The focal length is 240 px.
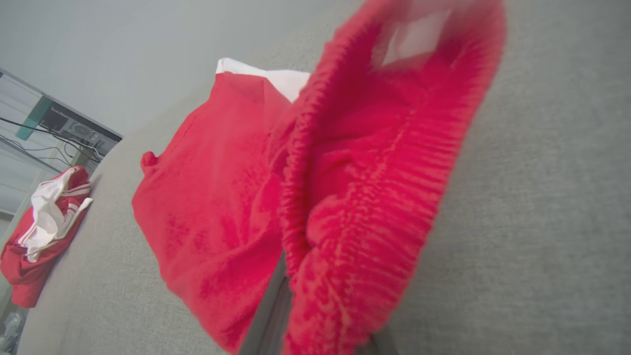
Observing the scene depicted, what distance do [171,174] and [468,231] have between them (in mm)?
210

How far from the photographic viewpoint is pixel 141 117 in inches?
32.32

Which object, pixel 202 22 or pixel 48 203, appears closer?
pixel 48 203

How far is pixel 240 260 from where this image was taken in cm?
11.5

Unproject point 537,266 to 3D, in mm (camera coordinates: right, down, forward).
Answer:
(81, 33, 85)

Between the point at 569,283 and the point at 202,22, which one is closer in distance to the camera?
the point at 569,283

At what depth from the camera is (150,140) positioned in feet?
1.16

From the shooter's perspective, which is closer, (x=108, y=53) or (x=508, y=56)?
(x=508, y=56)

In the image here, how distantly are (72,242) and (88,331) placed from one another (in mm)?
196

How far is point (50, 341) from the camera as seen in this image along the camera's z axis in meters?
0.26

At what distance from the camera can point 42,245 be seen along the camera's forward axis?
0.33 metres

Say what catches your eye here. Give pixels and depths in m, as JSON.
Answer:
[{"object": "shorts", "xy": [212, 212], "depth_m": 0.151}]

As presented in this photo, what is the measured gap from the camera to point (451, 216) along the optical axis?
0.352 ft

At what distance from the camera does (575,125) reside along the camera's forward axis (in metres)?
0.10

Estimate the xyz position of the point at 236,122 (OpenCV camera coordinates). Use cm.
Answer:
(-6.5, -4.6, 20.2)

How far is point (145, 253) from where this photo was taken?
21.2cm

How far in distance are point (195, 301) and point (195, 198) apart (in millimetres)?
77

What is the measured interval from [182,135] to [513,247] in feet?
0.88
